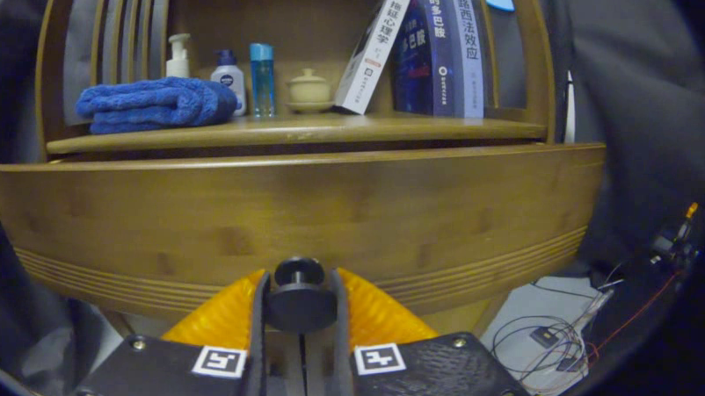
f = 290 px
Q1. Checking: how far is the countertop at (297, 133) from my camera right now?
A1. Approximately 21.3 cm.

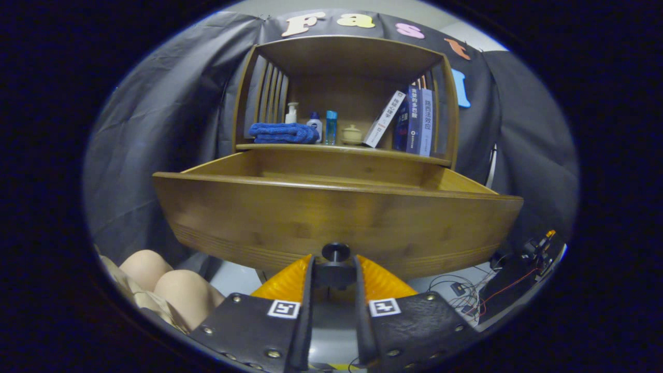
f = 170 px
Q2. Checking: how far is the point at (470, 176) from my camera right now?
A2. Approximately 78.8 cm.

